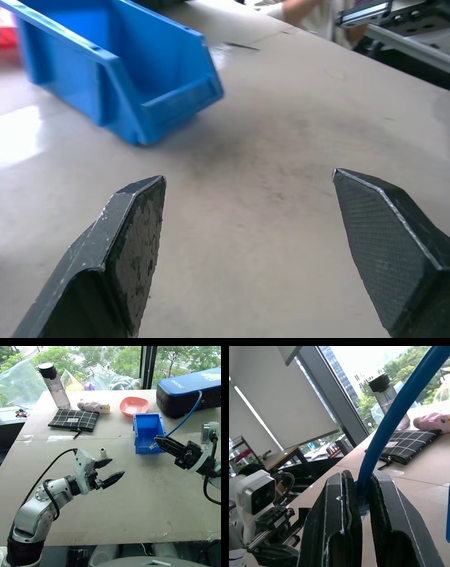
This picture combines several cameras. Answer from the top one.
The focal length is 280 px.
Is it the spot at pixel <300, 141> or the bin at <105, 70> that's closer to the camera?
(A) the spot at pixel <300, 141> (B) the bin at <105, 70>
B
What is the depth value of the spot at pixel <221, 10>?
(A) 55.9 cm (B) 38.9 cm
A
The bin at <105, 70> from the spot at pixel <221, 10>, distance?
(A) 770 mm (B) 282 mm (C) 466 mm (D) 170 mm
C
